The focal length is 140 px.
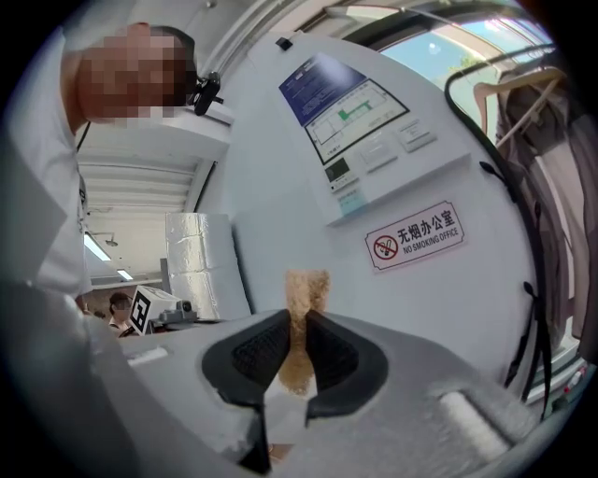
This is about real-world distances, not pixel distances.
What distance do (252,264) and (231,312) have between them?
274mm

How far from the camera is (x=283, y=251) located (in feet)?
1.933

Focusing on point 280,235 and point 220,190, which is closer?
point 280,235

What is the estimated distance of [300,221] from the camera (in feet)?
1.742

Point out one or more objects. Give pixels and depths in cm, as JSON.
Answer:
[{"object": "sponge", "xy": [307, 290], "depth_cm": 11.2}]

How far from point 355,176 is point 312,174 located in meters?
0.155

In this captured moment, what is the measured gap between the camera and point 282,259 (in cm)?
59.1

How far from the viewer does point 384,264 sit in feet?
1.147

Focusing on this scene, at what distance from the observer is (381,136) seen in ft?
0.969

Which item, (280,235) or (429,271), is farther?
(280,235)

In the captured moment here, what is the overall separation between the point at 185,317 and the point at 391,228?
0.490 metres

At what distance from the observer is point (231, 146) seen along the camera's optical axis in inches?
38.78

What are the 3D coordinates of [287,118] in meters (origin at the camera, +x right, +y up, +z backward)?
(-0.059, 0.551, -0.524)

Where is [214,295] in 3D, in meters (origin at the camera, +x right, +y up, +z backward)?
(-0.426, -0.281, -0.611)

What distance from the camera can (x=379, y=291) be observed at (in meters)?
0.354

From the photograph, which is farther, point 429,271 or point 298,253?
point 298,253

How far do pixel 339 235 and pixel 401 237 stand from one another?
180mm

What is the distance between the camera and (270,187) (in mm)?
640
